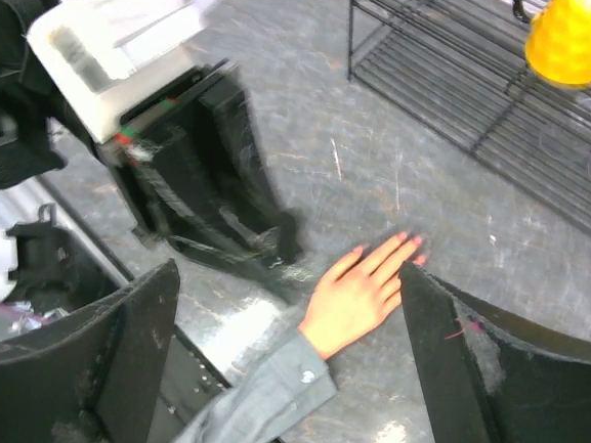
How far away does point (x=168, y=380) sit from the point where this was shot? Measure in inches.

Approximately 19.2in.

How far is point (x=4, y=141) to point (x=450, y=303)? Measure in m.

About 0.243m.

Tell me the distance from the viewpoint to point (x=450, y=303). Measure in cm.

Somewhere near 10.2cm.

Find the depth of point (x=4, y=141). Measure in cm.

Roughly 22.1cm.

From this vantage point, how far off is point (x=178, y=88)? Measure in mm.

Point (x=178, y=88) sits about 188mm away.

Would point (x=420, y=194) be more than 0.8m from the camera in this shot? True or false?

false

